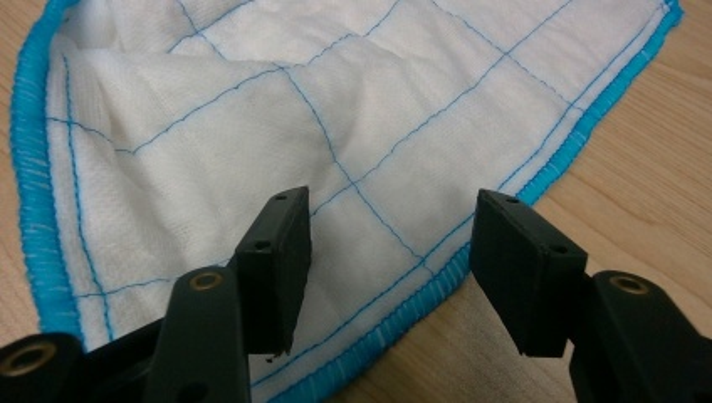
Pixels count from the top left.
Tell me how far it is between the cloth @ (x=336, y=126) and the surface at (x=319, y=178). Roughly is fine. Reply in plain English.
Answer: I get 2 centimetres.
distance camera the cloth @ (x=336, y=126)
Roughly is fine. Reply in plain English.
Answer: About 13 centimetres from the camera.
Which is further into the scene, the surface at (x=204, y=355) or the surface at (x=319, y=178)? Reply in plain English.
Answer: The surface at (x=319, y=178), it's more distant.
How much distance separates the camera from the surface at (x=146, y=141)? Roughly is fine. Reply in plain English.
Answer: Looks like 11 centimetres.
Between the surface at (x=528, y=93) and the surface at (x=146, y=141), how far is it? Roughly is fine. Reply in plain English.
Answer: Just about 14 centimetres.
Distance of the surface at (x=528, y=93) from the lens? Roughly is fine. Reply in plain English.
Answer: About 15 centimetres.
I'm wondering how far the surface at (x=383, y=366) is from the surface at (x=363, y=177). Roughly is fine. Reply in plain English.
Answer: Close to 6 centimetres.
